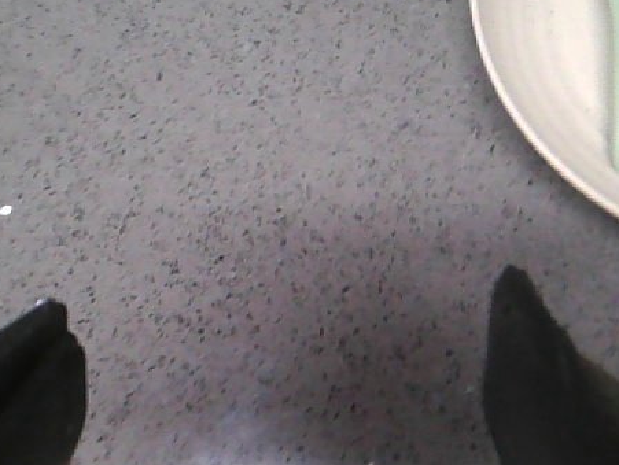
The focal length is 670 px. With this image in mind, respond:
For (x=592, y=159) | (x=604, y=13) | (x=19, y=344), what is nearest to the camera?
(x=19, y=344)

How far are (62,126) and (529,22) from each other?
0.21 meters

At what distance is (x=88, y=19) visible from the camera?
333mm

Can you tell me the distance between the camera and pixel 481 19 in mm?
259

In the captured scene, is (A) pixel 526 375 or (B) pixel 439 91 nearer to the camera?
(A) pixel 526 375

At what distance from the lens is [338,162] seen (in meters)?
0.29

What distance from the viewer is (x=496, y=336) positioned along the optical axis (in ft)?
0.36

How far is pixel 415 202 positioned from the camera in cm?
27.5

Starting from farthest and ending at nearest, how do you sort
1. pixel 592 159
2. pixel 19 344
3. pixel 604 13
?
1. pixel 604 13
2. pixel 592 159
3. pixel 19 344

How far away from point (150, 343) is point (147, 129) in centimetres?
9.8

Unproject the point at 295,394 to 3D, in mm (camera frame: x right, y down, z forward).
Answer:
(-5, 62, 263)

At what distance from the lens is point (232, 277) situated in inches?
11.05

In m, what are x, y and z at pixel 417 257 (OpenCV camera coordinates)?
(0.043, 0.010, 0.268)

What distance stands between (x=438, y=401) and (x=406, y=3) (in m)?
0.17

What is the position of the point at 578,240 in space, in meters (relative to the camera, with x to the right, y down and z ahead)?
(0.102, 0.003, 0.260)

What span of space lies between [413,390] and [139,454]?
0.361 feet

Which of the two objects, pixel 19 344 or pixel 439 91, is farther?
pixel 439 91

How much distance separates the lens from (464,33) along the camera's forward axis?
29.3 cm

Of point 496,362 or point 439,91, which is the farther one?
point 439,91

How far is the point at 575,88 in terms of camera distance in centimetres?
27.5

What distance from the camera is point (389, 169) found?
28.1 centimetres

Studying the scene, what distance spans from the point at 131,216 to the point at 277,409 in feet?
0.35

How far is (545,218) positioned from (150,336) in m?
0.17
